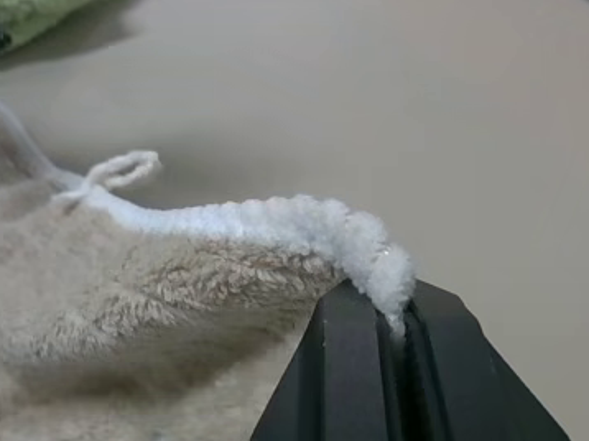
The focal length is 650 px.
- the point at <241, 283> depth value: 11cm
- depth at the point at <351, 287>: 9cm
- distance to the point at <301, 218> minus distance to the point at <510, 420>: 4cm
